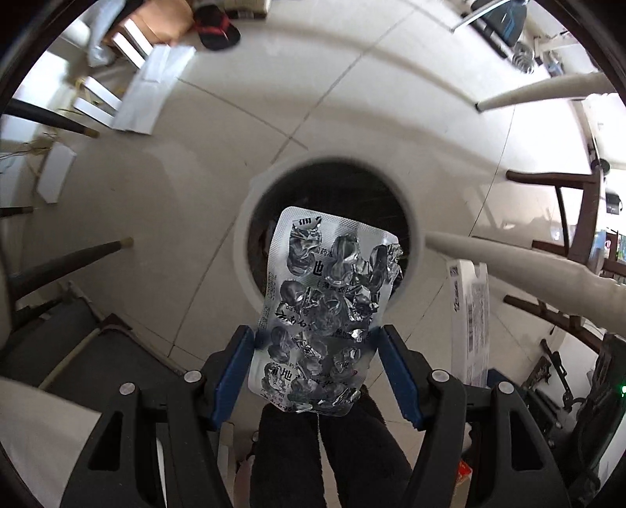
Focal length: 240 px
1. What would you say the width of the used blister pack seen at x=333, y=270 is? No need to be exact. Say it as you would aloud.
Five centimetres.
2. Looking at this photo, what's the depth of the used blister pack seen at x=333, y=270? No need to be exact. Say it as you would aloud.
Eleven centimetres.
